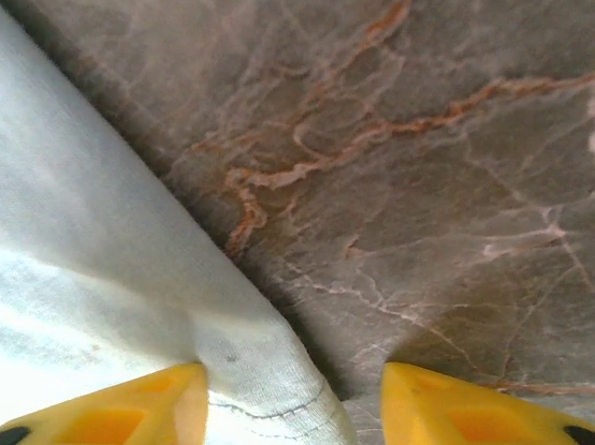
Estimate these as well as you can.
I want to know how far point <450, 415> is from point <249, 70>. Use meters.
I get 0.062 m.

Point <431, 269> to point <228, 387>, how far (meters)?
The distance is about 0.047 m.

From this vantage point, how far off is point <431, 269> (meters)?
0.069 m or so.

